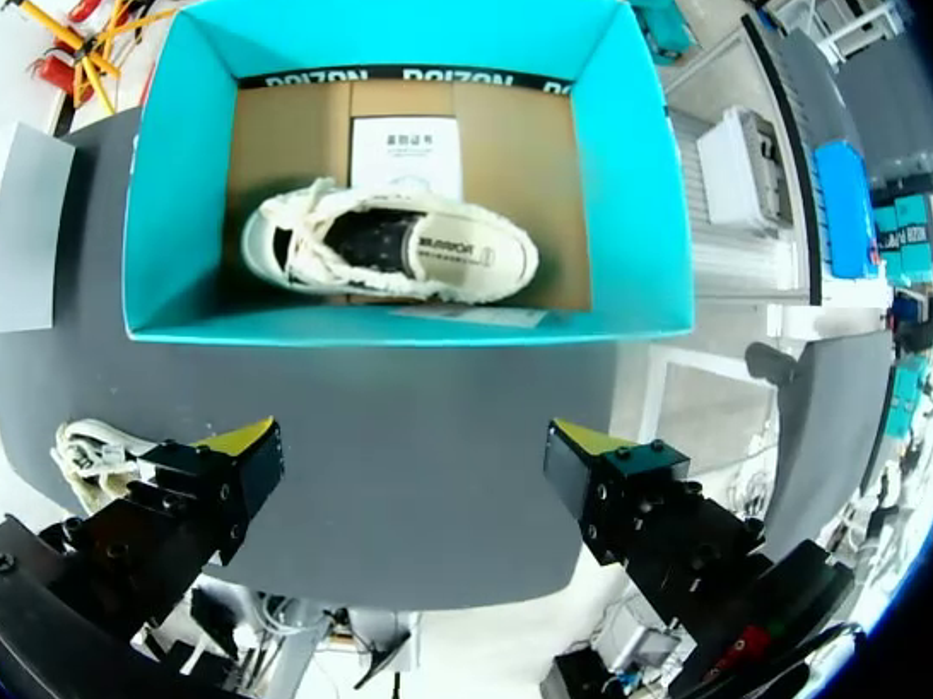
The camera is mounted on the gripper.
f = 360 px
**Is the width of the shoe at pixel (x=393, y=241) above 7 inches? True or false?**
false

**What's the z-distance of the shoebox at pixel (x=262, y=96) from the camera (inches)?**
13.3

